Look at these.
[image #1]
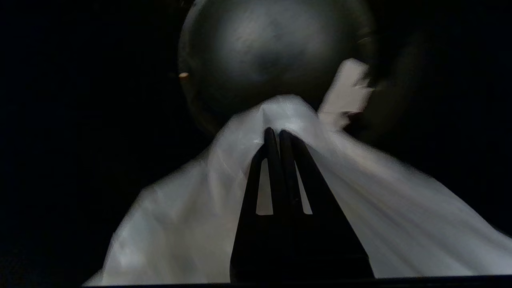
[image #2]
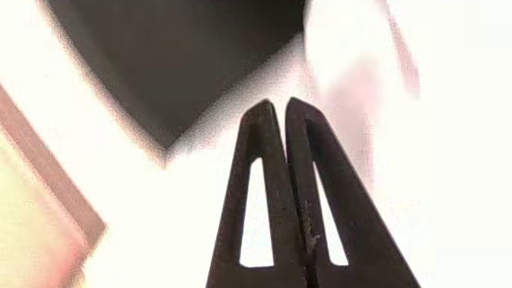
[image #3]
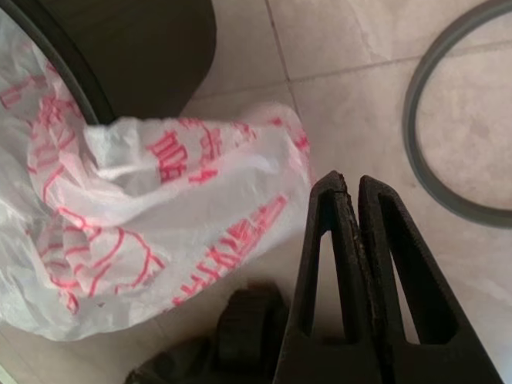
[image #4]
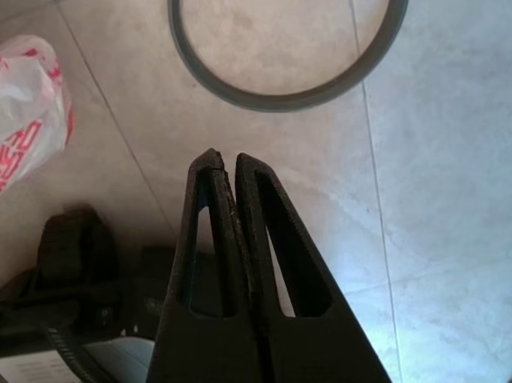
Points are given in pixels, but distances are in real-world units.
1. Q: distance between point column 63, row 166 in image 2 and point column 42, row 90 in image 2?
10.1cm
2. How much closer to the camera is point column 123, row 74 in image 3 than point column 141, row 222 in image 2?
26.2cm
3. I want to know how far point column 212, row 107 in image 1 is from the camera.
28.3cm
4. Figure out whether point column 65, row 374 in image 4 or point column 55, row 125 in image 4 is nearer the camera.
point column 55, row 125 in image 4
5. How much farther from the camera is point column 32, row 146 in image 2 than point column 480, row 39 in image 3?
9.8cm
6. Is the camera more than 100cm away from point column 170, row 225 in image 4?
no
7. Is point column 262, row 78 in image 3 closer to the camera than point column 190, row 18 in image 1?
no
